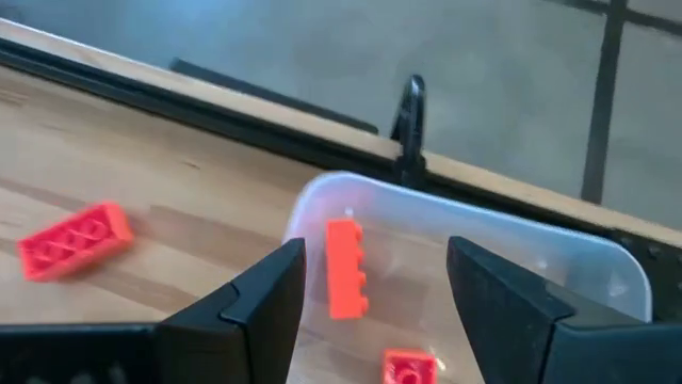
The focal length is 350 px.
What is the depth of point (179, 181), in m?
0.279
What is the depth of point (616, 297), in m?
0.234
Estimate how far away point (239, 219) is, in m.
0.271
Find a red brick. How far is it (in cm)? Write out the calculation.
Position in the image: (410, 369)
Edges: (382, 366), (436, 366)
Size in pixels = 436 - 382 = 54 px
Actual size: about 3.4 cm
Distance from the camera = focal length * actual size / size in pixels = 350 * 3.4 / 54 = 22.0 cm
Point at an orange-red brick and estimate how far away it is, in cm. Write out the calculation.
Position in the image: (346, 270)
Edges: (341, 217), (349, 318)
Size in pixels = sqrt((349 - 341)^2 + (318 - 217)^2) = 101 px
Actual size: about 6.6 cm
Distance from the camera = focal length * actual size / size in pixels = 350 * 6.6 / 101 = 22.9 cm
